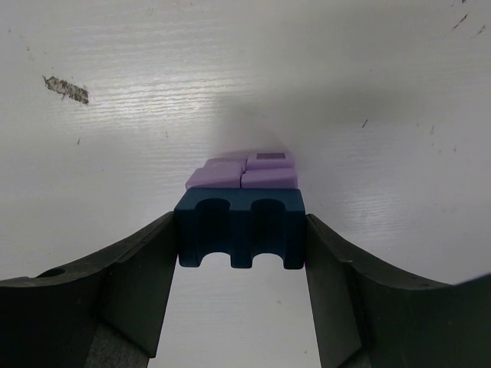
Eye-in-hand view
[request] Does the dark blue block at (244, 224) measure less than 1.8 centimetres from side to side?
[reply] Nope.
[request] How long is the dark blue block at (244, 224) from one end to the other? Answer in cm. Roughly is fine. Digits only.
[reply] 6
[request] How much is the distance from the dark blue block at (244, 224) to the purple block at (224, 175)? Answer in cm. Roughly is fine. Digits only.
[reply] 4
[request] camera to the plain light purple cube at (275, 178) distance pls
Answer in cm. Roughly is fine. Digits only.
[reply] 16
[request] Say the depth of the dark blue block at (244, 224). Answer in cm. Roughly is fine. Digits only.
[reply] 13
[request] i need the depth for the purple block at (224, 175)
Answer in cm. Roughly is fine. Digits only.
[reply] 16
